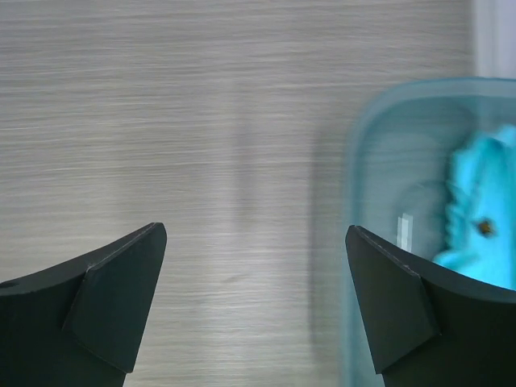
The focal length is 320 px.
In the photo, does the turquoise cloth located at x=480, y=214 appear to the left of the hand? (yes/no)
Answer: No
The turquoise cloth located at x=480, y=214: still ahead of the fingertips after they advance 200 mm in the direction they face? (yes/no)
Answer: No
